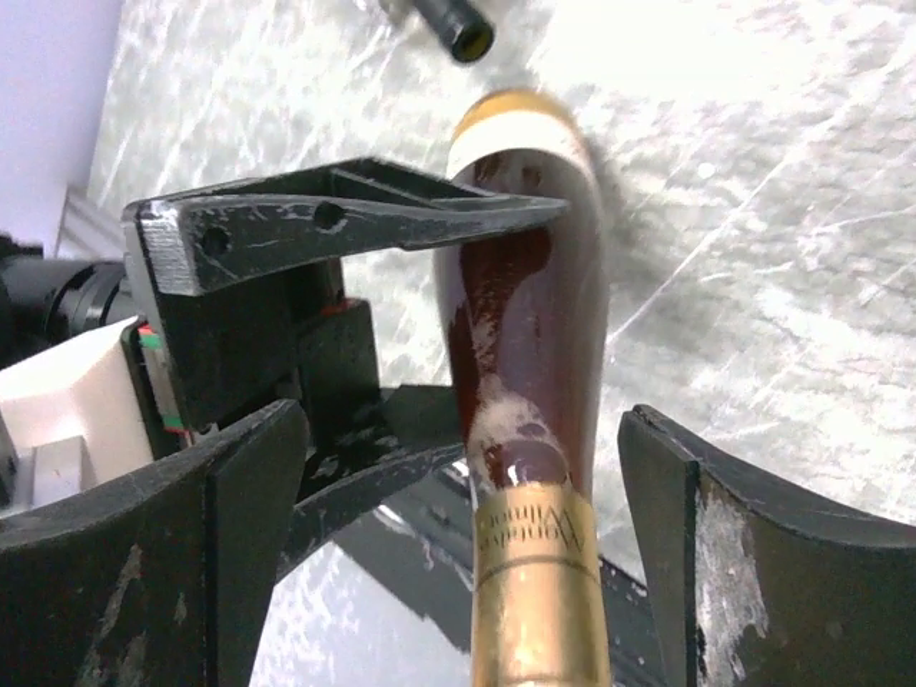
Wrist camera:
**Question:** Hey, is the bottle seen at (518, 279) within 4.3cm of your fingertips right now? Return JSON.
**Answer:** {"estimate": false}

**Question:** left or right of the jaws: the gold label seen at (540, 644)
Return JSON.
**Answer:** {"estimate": "right"}

